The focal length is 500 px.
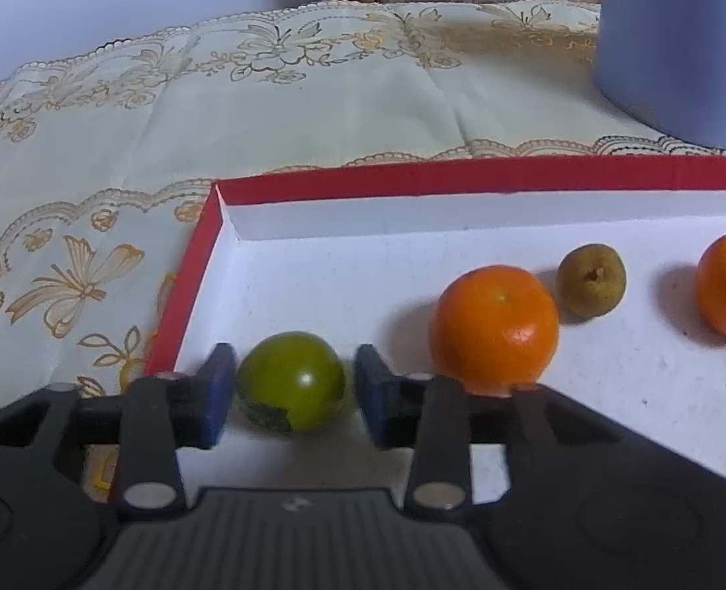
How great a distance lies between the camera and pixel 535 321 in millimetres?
153

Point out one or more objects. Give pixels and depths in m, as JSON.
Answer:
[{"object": "red-rimmed white tray", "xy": [496, 177], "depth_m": 0.209}, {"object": "small brown fruit", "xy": [590, 280], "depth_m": 0.171}, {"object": "green round fruit", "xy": [292, 391], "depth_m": 0.138}]

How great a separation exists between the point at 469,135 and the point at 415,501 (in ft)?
0.829

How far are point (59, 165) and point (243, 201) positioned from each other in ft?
0.609

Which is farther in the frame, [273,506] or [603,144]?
[603,144]

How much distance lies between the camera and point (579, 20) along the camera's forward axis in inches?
16.31

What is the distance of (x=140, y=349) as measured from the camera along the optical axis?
19.1 cm

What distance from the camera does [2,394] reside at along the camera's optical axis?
17.5 centimetres

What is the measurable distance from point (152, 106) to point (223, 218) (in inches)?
7.48

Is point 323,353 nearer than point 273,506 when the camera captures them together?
No

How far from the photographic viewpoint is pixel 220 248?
21.0cm

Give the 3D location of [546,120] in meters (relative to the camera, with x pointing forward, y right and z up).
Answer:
(0.290, 0.122, 0.108)

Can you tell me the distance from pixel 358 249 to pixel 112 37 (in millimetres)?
734

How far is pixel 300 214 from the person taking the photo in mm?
220

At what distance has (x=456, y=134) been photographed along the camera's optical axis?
28.2cm

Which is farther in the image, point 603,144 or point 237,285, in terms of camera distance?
point 603,144

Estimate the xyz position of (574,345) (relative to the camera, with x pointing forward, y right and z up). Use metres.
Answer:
(0.181, 0.083, -0.021)

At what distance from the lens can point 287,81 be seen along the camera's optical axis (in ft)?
1.117
